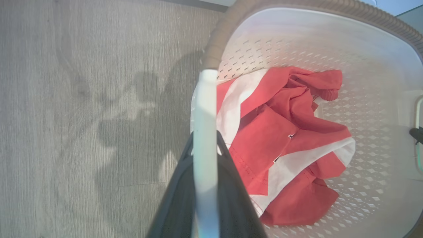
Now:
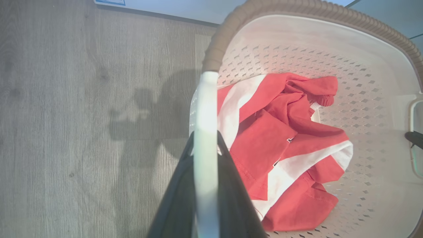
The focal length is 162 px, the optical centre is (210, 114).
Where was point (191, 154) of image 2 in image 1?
on the gripper
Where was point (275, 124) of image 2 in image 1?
moved
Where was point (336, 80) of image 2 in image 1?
moved
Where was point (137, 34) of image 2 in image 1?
[133, 27]
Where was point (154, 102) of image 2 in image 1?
[160, 130]
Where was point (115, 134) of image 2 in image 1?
[102, 180]
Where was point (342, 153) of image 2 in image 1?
moved
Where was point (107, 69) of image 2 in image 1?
[89, 82]
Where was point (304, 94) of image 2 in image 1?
moved
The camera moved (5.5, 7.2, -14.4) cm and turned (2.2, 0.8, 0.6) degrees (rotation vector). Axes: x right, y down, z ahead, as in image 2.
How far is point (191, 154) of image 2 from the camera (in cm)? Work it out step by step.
Same point in image 1: it moves with the camera, so can't triangulate
Depth by eye ~ 7.6 cm
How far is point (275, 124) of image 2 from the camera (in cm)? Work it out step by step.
Same point in image 1: it moved, so can't triangulate
Depth by eye ~ 19.2 cm
